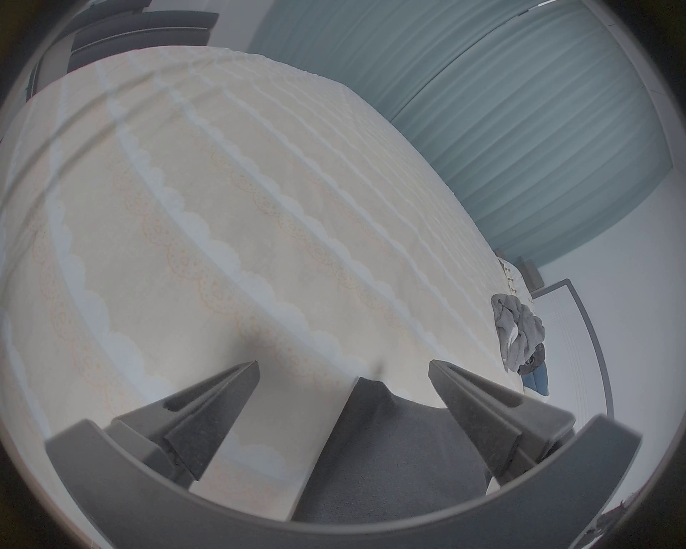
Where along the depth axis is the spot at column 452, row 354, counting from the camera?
Approximately 20.3 cm.
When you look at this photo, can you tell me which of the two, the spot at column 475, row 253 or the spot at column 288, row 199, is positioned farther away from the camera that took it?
The spot at column 475, row 253.
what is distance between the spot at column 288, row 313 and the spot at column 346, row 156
Approximately 25.5 cm.
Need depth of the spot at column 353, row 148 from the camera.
Approximately 29.1 cm.
